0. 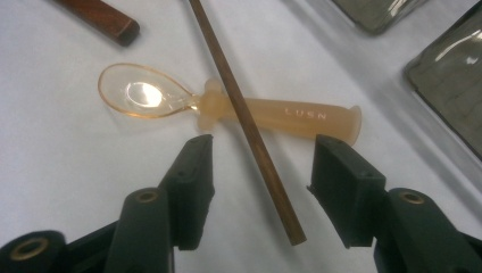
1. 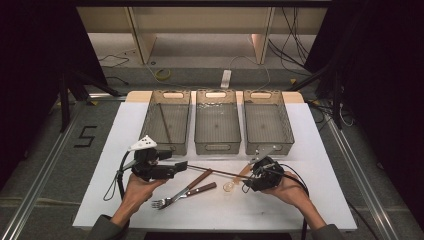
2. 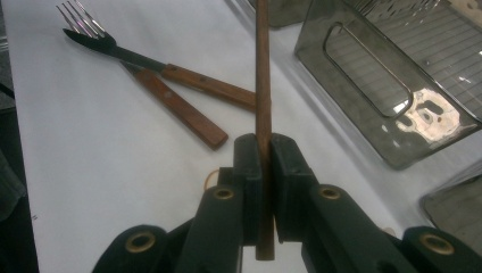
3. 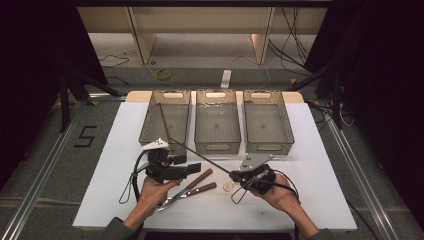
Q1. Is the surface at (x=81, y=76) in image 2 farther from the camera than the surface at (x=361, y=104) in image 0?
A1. Yep.

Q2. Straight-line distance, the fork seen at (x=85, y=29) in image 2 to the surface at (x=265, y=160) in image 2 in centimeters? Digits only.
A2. 24

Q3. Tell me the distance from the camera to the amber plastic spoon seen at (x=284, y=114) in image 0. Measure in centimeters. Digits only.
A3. 12

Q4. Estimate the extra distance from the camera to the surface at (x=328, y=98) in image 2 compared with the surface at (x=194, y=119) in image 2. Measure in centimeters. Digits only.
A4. 4

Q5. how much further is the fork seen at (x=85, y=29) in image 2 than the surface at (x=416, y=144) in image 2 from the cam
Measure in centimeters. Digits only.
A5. 7

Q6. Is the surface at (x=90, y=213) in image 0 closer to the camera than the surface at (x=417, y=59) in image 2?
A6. Yep.

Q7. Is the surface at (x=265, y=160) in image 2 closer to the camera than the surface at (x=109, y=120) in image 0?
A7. Yep.

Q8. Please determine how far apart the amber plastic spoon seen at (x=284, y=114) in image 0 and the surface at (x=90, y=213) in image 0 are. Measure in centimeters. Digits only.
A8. 11

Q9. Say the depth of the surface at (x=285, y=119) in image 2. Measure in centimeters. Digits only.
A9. 21

